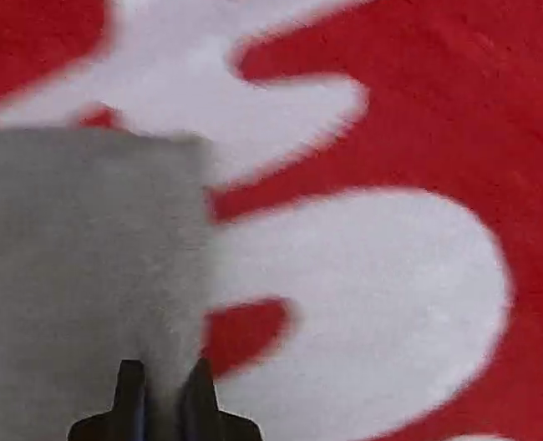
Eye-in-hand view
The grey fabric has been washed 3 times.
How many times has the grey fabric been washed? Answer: 3 times
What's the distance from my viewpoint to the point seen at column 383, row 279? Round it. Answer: 5 inches
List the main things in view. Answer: Grey fabric, red and white patterned cloth, dark gripper tips
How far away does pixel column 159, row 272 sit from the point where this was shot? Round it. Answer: 6 inches
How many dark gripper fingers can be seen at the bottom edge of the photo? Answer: Two
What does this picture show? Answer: A grey piece of fabric held at the tips of a dark gripper, in front of a red surface with large white curved shapes.
